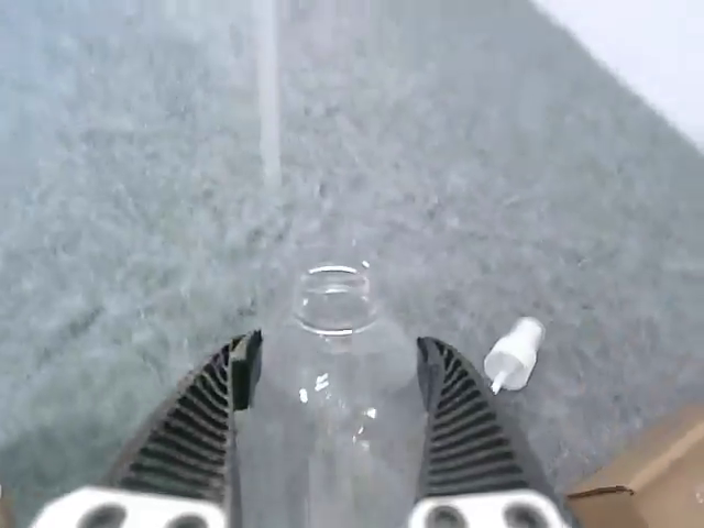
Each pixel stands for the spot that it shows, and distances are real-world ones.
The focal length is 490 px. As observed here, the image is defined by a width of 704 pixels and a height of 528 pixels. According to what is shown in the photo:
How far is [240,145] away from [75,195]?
0.10 metres

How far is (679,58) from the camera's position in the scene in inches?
17.55

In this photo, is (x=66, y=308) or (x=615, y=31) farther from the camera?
(x=615, y=31)

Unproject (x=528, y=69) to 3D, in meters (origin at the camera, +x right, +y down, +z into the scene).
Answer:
(0.146, -0.171, 0.437)

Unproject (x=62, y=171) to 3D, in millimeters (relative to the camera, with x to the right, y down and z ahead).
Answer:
(-175, -55, 290)

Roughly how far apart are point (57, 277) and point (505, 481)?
10.05 inches

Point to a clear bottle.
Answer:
[329, 413]

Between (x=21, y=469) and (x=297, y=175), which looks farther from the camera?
(x=297, y=175)

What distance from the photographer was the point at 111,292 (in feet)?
0.86

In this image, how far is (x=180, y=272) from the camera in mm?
273

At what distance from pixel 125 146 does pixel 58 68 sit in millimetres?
78

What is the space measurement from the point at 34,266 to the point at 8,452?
93 millimetres

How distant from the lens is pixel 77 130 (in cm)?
30.6

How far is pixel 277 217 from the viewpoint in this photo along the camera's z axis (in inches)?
12.06

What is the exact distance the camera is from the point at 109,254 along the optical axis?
27.0 centimetres

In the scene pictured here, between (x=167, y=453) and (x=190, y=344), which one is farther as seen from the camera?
(x=190, y=344)

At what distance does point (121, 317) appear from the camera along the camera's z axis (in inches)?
10.13

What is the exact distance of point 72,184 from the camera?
0.29 m
